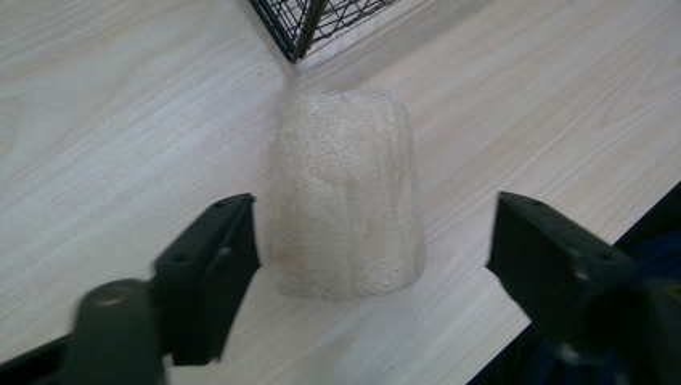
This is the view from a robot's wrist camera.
Quick check: width of the loofah sponge at (349, 231)? Give it in centimetres.
around 5.5 centimetres
